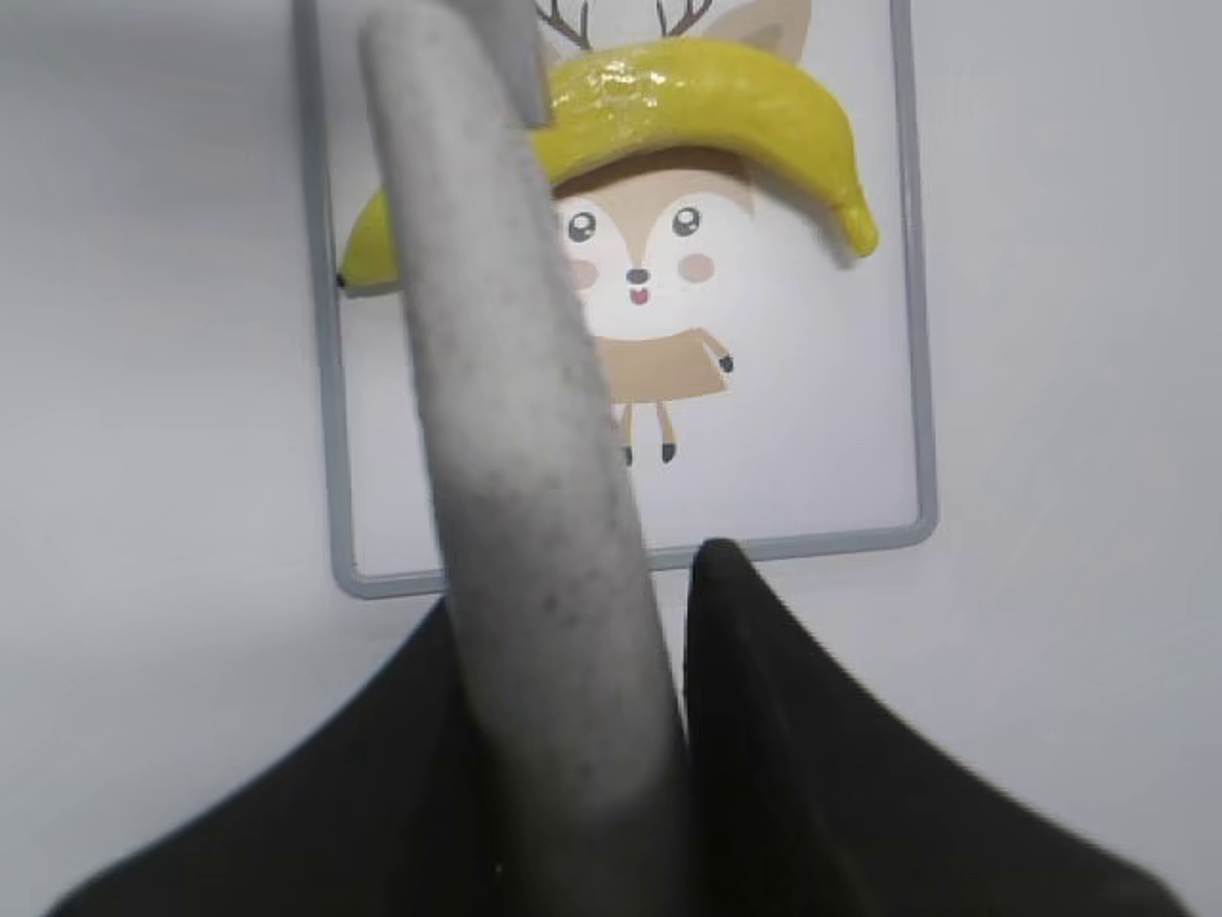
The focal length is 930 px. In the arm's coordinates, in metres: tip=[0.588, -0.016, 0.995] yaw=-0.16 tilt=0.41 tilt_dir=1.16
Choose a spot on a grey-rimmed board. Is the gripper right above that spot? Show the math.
Grey-rimmed board: pixel (722, 444)
Where the gripper would land: (605, 620)
Error right in the image ≈ 0.070 m
Error up in the image ≈ 0.010 m
Image right, in the arm's axes = (cos(yaw), sin(yaw)) = (cos(-0.16), sin(-0.16)) = (0.987, -0.159)
Image up, in the arm's axes = (-sin(yaw), cos(yaw)) = (0.159, 0.987)
Move = error right × image right + error up × image up = 0.070 × (0.987, -0.159) + 0.010 × (0.159, 0.987) = (0.071, -0.001) m
New position = tip + move = (0.588, -0.016) + (0.071, -0.001) = (0.659, -0.017) m
Distance to move = √(0.071² + (-0.001)²) = 0.071 m
Lined up (within 0.02 m)? 0.071 ≥ 0.02, so no
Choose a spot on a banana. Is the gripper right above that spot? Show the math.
Banana: pixel (715, 94)
Where the gripper would land: (605, 620)
Error right in the image ≈ 0.060 m
Error up in the image ≈ 0.126 m
Image right, in the arm's axes = (cos(yaw), sin(yaw)) = (cos(-0.16), sin(-0.16)) = (0.987, -0.159)
Image up, in the arm's axes = (-sin(yaw), cos(yaw)) = (0.159, 0.987)
Move = error right × image right + error up × image up = 0.060 × (0.987, -0.159) + 0.126 × (0.159, 0.987) = (0.079, 0.115) m
New position = tip + move = (0.588, -0.016) + (0.079, 0.115) = (0.667, 0.099) m
Distance to move = √(0.079² + 0.115²) = 0.140 m
Lined up (within 0.02 m)? 0.140 ≥ 0.02, so no
